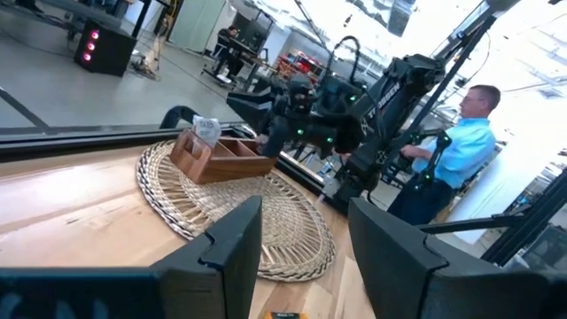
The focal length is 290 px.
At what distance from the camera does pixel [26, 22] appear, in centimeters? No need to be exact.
317 centimeters

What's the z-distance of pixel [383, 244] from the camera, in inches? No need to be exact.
3 inches

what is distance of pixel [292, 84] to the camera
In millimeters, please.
469 millimeters

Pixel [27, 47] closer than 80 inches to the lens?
no

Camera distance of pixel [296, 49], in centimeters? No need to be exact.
509 centimeters

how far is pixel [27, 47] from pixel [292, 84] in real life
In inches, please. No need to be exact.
136 inches

